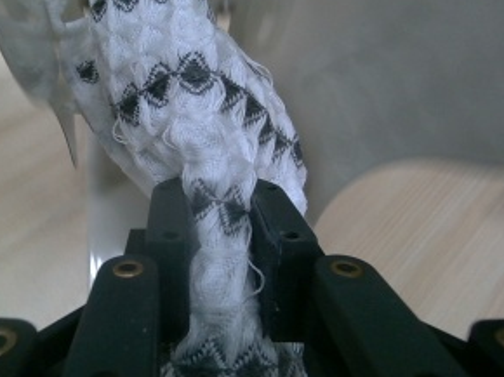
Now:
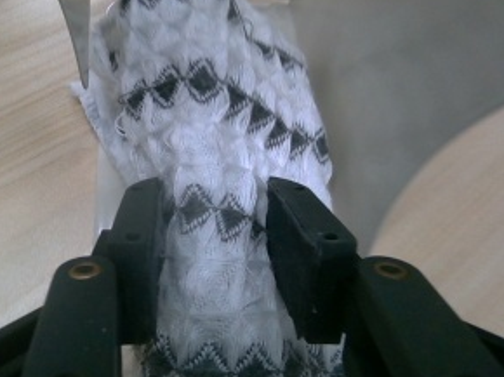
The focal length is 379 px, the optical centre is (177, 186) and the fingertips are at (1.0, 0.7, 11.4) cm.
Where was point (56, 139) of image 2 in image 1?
[51, 203]
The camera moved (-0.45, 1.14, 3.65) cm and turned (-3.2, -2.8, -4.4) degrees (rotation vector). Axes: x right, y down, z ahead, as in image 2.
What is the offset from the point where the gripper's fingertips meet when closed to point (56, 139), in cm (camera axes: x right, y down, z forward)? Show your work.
Match in image 1: (51, 203)
Lens distortion: small
Corrected for the turn = (51, 203) rotated by (3.2, 2.8, 4.4) degrees = (71, 173)
Disparity in y = 173 - 139 = 34 px
Pixels from centre = 173 - 186 = -13 px
Depth = (focal length * move down - pixels from centre * move ahead) / disparity = (379 * 1.14 - (-13) * 3.65) / 34 = (432.06 - (-47.45)) / 34 = 479.51 / 34 = 14.1 cm
Right of the camera = (x - centre x) * depth / focal length = (56 - 177) * 14.1 / 379 = -4.5 cm
Down from the camera = (y - centre y) * depth / focal length = (139 - 186) * 14.1 / 379 = -1.7 cm
Offset = (right, down, depth) - fingertips = (-4.5, -1.7, 14.1) - (1.0, 0.7, 11.4) = (-5.5, -2.4, 2.7) cm
Is that point where the fingertips would close? no
